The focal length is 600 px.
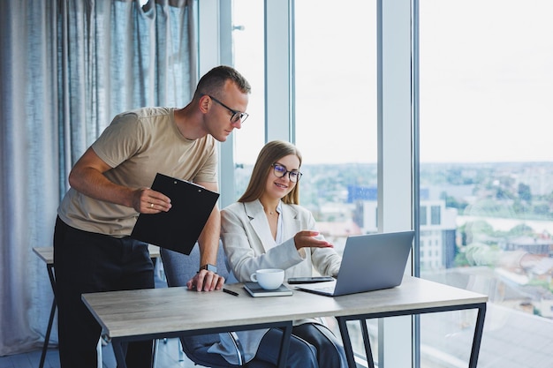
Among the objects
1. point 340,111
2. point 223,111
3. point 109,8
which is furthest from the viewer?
point 109,8

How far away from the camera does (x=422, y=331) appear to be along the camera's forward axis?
8.80 feet

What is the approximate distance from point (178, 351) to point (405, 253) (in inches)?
92.5

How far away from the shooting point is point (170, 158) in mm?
2279

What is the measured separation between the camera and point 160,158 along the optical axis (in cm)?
226

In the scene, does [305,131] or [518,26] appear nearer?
[518,26]

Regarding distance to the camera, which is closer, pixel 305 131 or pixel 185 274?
pixel 185 274

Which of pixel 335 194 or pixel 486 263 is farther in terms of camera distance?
pixel 335 194

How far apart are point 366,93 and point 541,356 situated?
145 centimetres

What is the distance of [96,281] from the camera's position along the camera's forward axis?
221 centimetres

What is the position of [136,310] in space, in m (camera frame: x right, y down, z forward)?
(-0.40, 0.36, 1.70)

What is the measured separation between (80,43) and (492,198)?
116 inches

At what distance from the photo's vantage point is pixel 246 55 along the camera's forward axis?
13.8 feet

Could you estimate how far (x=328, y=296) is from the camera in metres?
1.90

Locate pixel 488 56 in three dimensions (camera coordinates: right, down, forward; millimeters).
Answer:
(822, -492, 2324)

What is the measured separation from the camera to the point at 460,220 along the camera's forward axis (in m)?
2.45

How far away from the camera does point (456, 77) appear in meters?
2.48

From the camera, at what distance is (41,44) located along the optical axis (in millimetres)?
3947

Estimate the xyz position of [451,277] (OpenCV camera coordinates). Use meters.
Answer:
(0.74, 0.39, 2.53)

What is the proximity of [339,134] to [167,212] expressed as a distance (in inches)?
56.9

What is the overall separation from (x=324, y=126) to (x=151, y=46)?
161 cm

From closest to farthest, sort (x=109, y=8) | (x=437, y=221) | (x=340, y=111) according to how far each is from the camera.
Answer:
(x=437, y=221) < (x=340, y=111) < (x=109, y=8)

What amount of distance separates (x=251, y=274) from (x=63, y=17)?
260 centimetres
